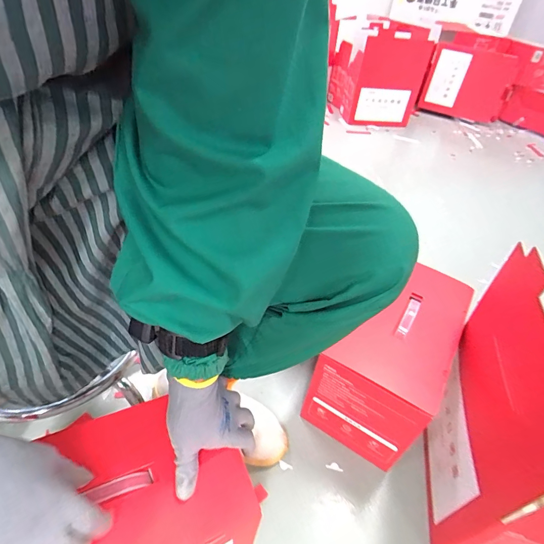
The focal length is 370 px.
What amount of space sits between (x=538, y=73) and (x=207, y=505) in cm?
214.3

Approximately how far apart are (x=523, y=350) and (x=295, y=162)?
37.0 cm

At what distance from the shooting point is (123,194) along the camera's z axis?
11.52 inches

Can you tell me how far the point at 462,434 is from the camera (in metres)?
0.519

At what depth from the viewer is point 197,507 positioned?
0.383 m

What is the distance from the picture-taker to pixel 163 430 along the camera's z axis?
432mm

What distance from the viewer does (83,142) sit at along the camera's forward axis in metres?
0.282

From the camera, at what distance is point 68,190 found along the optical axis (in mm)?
325

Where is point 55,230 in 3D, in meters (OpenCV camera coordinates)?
(-0.209, -0.040, 0.354)

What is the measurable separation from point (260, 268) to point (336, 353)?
0.953 ft

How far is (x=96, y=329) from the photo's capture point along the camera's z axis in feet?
1.546

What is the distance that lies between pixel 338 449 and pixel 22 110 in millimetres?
645

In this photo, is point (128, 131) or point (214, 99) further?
point (128, 131)

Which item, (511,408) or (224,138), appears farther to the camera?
(511,408)

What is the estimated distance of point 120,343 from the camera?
51.4 cm

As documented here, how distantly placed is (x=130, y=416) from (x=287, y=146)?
36.2 centimetres

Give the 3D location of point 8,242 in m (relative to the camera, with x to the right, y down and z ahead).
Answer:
(-0.201, -0.023, 0.280)

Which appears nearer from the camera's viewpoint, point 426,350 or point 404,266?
point 404,266

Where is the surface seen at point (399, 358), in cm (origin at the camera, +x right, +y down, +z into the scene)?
(19.1, 13.0, 55.1)

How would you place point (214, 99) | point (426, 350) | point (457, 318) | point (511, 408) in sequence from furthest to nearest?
point (457, 318) > point (426, 350) > point (511, 408) > point (214, 99)

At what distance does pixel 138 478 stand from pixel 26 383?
0.521 feet

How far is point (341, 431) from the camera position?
2.048ft

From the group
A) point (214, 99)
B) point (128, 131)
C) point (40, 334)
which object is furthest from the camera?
point (40, 334)
